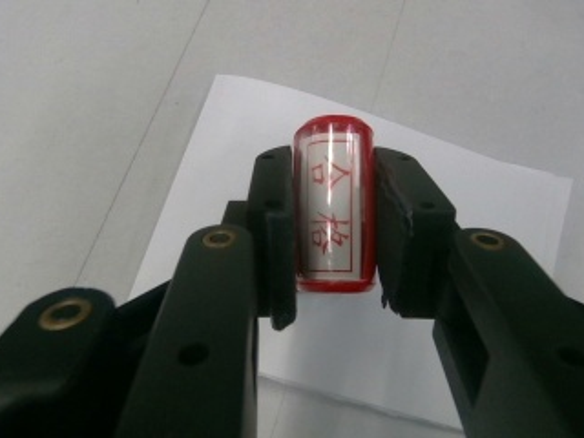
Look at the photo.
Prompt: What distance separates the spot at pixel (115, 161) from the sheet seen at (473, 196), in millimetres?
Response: 153 millimetres

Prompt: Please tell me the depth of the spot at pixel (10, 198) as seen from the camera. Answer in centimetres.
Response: 17.0 centimetres

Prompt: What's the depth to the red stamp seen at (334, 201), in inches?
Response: 4.0 inches

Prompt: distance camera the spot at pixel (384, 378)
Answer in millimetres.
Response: 144 millimetres

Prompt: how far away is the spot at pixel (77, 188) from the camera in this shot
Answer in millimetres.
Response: 170 millimetres

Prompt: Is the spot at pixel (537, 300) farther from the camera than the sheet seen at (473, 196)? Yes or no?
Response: no

